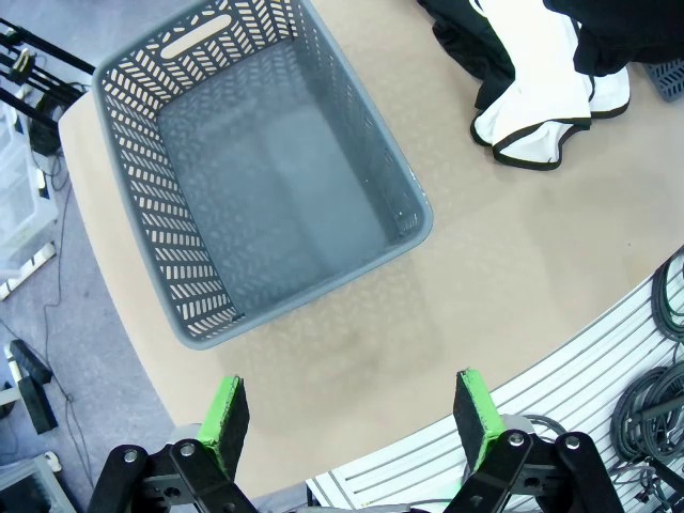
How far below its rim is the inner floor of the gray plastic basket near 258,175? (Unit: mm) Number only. 122
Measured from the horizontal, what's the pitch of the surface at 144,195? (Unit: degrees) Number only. 88
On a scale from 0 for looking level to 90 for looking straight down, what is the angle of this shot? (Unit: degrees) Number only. 86
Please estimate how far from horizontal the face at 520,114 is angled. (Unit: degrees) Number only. 21
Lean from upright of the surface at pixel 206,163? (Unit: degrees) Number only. 89
